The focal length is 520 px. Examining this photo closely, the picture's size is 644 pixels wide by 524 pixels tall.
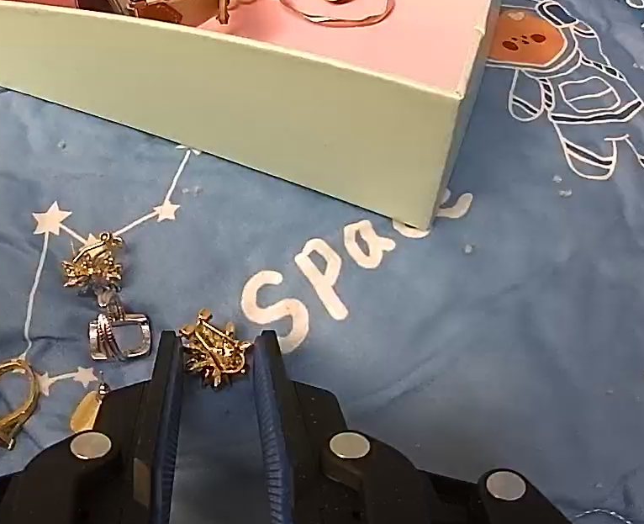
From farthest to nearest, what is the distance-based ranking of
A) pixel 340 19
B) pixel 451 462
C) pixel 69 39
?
pixel 340 19 → pixel 69 39 → pixel 451 462

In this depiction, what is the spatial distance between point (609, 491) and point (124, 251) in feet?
0.50

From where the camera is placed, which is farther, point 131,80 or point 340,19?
point 340,19

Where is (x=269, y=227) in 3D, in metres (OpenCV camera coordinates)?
(-0.015, -0.010, 0.148)

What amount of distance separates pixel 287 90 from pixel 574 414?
11.2cm

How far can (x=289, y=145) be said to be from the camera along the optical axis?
141 mm

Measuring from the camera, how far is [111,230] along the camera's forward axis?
14.6 centimetres

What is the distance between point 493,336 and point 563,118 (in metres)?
0.09

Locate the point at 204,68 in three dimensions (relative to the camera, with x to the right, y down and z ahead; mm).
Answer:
(-30, -52, 128)

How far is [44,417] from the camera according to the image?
0.11 meters

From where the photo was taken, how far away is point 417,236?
146mm

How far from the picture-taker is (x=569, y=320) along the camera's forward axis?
0.13 metres

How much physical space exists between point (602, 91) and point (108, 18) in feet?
0.60

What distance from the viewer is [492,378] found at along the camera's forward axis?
0.12 meters

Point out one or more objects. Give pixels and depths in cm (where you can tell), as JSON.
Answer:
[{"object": "silver ring", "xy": [120, 333]}, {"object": "small gold heart stud", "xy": [86, 410]}, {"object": "gold ornate earring", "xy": [95, 262], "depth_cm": 13.7}, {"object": "pale green box", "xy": [216, 89], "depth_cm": 13.4}, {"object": "blue astronaut quilt", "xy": [593, 301], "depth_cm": 13.5}, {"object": "thin bangle", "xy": [339, 2]}]

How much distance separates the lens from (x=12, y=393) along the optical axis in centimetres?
11.6

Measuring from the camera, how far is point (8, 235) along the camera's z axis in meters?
0.14

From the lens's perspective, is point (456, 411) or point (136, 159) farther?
point (136, 159)
